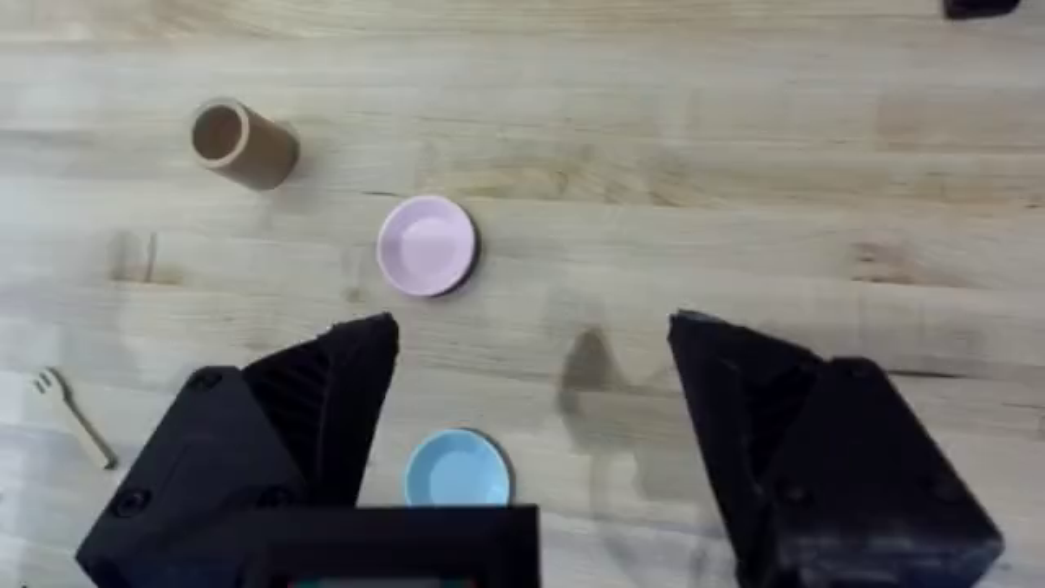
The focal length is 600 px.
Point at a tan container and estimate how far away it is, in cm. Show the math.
Position in the image: (245, 147)
Opposite edges: (225, 177), (257, 113)
Apparent span = √((257 - 225)² + (177 - 113)²) = 72 px
True span ≈ 5.6 cm
Distance = focal length · true span / apparent span = 600 · 5.6 / 72 = 46.7 cm
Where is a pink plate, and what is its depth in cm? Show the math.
Position in the image: (426, 239)
Opposite edges: (377, 245), (475, 245)
Apparent span = 475 - 377 = 98 px
True span ≈ 8.0 cm
Distance = focal length · true span / apparent span = 600 · 8.0 / 98 = 49.0 cm
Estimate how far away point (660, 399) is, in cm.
41.8
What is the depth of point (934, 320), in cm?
38.8
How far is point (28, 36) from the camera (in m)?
0.595
